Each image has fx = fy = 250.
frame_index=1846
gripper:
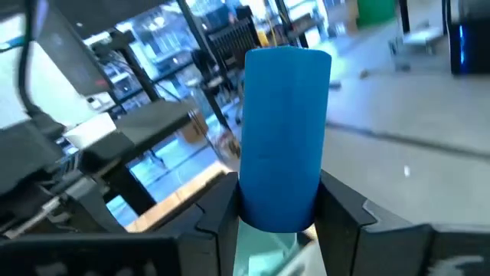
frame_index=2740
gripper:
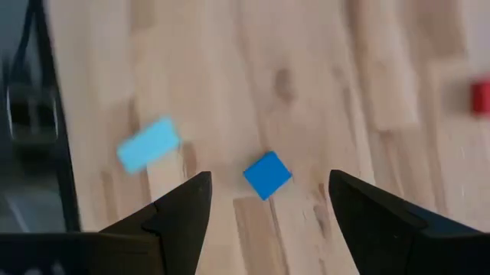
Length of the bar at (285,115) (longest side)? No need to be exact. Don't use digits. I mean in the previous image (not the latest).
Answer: six centimetres
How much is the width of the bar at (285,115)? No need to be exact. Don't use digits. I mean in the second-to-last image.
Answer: three centimetres
